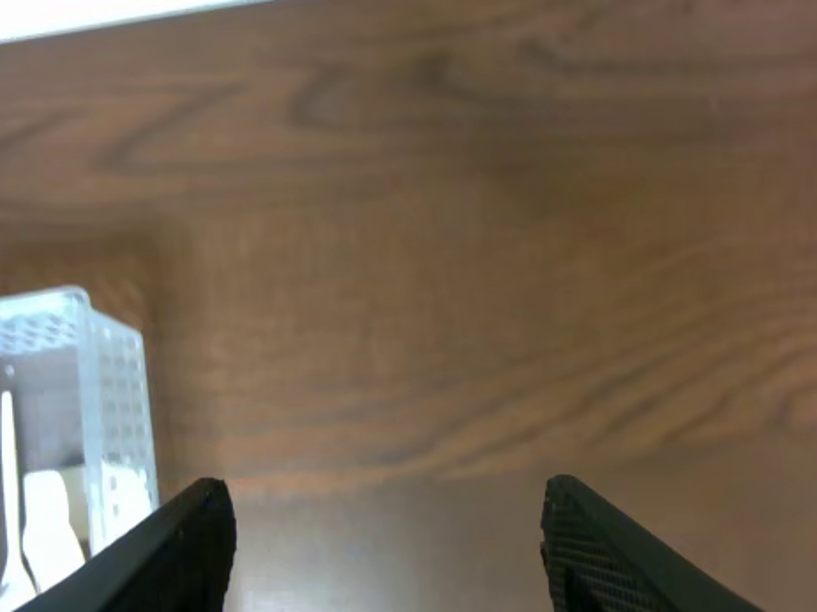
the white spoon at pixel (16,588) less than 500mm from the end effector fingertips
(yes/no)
Yes
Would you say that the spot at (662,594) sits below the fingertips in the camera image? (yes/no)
Yes
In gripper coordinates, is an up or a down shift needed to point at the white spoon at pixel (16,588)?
Down
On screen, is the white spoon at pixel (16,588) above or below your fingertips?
Below
